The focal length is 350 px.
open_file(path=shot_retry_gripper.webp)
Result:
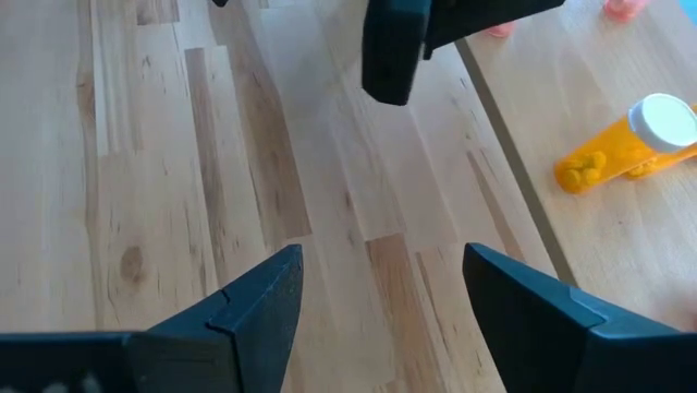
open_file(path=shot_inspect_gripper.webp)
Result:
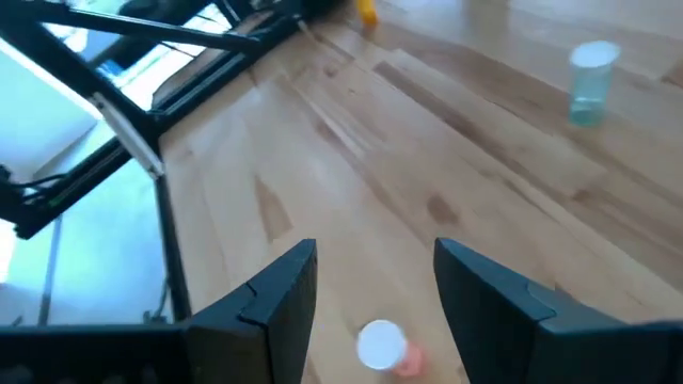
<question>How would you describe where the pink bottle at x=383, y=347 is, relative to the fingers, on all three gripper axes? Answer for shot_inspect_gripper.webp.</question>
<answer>right by 10 mm, down by 95 mm and forward by 56 mm</answer>
